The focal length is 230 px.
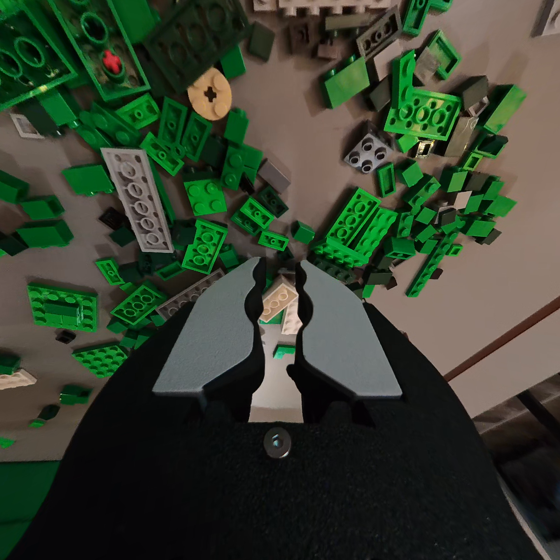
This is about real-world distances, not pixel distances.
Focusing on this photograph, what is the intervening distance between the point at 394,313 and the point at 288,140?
15.5cm

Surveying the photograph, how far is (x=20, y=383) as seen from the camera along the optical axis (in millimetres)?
174

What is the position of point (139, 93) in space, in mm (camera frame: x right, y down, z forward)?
(-52, -70, 88)

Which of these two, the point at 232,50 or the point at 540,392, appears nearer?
the point at 232,50

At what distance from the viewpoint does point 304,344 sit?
0.08 meters

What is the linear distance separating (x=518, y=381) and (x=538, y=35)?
38.7cm

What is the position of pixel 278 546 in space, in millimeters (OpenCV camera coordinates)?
(0, 42, 37)

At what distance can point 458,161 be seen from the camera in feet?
0.40

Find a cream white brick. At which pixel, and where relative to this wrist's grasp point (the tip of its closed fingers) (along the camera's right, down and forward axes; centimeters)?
[277, 298], offset (-0.2, 2.2, 0.8)

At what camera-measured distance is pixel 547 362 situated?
11.40 inches

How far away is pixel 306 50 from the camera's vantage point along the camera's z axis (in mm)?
89

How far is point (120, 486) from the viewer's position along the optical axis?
0.04m

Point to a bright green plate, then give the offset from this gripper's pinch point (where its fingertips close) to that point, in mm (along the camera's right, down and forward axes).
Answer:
(204,245), offset (-40, -9, -18)

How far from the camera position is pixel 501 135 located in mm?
111

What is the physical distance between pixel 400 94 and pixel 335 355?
4.04 inches

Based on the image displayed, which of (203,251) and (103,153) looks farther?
(203,251)

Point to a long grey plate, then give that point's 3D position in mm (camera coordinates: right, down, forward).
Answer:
[138, 200], at (-65, -37, 108)

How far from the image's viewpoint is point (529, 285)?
194 mm

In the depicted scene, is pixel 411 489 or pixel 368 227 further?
pixel 368 227

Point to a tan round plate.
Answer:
[209, 94]

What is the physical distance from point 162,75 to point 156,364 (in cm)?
9.7
